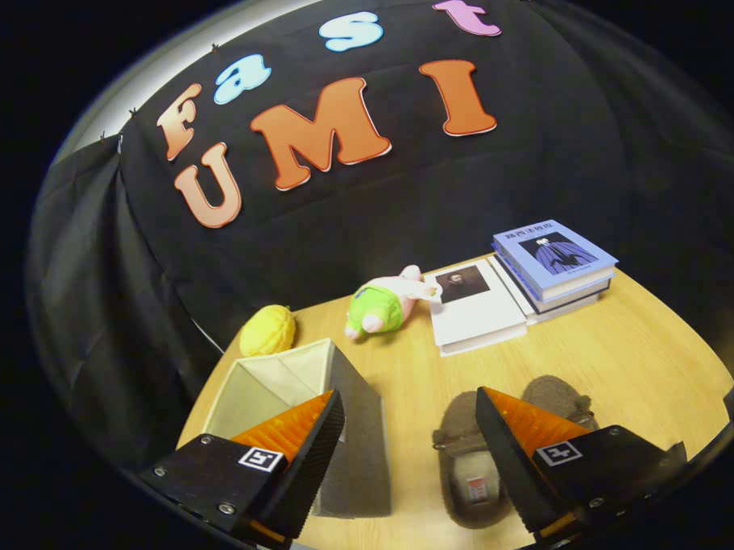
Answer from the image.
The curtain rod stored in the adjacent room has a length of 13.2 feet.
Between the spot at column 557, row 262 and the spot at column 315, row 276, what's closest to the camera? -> The spot at column 557, row 262
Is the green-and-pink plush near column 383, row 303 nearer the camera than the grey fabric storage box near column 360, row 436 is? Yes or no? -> No
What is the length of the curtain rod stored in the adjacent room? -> The curtain rod has a length of 13.2 feet.
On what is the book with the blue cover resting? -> The book with the blue cover is resting on top of another book.
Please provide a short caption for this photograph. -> Gripper above a tabletop with assorted items
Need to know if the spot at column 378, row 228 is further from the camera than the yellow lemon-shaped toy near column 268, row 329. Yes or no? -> Yes
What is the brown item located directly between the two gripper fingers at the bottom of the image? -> A slipper
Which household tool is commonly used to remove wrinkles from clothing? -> An iron
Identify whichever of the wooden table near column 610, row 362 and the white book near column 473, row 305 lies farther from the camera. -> The white book
